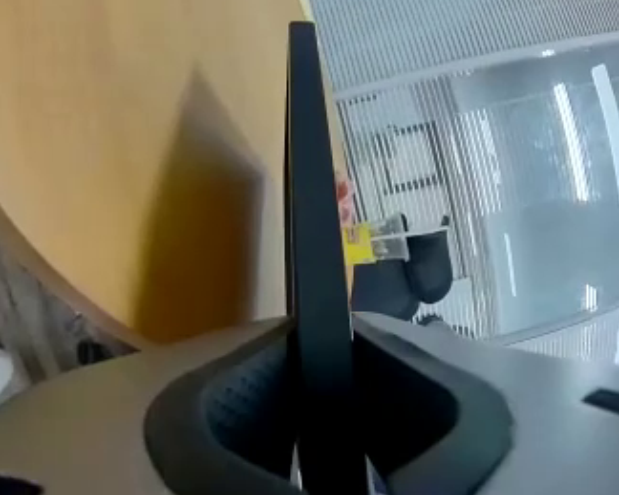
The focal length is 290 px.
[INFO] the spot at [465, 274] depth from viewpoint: 103.3 cm
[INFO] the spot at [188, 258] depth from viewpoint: 14.7 cm
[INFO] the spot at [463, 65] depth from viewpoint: 79.8 cm
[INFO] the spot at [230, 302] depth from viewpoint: 17.7 cm
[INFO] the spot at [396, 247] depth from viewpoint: 55.4 cm
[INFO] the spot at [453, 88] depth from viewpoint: 85.0 cm
